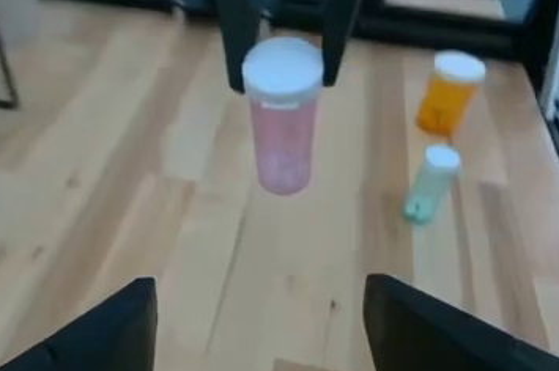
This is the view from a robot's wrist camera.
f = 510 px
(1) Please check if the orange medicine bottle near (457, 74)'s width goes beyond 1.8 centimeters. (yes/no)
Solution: yes
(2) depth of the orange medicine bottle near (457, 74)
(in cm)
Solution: 45.3
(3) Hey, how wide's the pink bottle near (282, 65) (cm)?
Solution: 2.1
